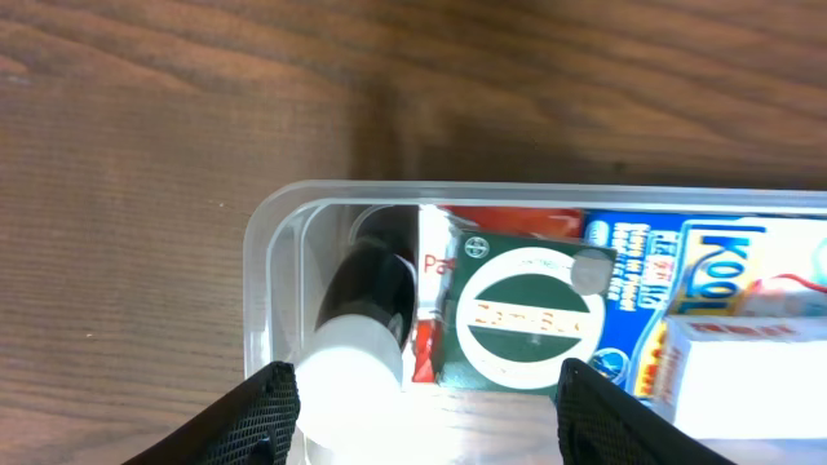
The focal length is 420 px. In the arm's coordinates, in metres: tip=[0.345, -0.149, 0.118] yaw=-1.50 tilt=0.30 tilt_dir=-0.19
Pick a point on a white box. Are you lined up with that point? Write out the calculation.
White box: at (742, 376)
Where the gripper would land: (406, 344)
Error right in the picture ≈ 0.163 m
Error up in the picture ≈ -0.049 m
Picture right, in the arm's axes = (cos(yaw), sin(yaw)) = (cos(-1.50), sin(-1.50)) = (0.071, -0.997)
Picture up, in the arm's axes = (-sin(yaw), cos(yaw)) = (0.997, 0.071)
Move = error right × picture right + error up × picture up = 0.163 × (0.071, -0.997) + (-0.049) × (0.997, 0.071) = (-0.037, -0.166) m
New position = tip + move = (0.345, -0.149) + (-0.037, -0.166) = (0.308, -0.315) m
Length of the move = √((-0.037)² + (-0.166)²) = 0.170 m
Lined up (within 0.02 m)? 0.170 ≥ 0.02, so no
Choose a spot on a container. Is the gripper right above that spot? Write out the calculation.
Container: at (467, 424)
Where the gripper would land: (406, 344)
Error right in the picture ≈ 0.043 m
Error up in the picture ≈ -0.102 m
Picture right, in the arm's axes = (cos(yaw), sin(yaw)) = (cos(-1.50), sin(-1.50)) = (0.071, -0.997)
Picture up, in the arm's axes = (-sin(yaw), cos(yaw)) = (0.997, 0.071)
Move = error right × picture right + error up × picture up = 0.043 × (0.071, -0.997) + (-0.102) × (0.997, 0.071) = (-0.099, -0.050) m
New position = tip + move = (0.345, -0.149) + (-0.099, -0.050) = (0.246, -0.199) m
Length of the move = √((-0.099)² + (-0.050)²) = 0.111 m
Lined up (within 0.02 m)? 0.111 ≥ 0.02, so no
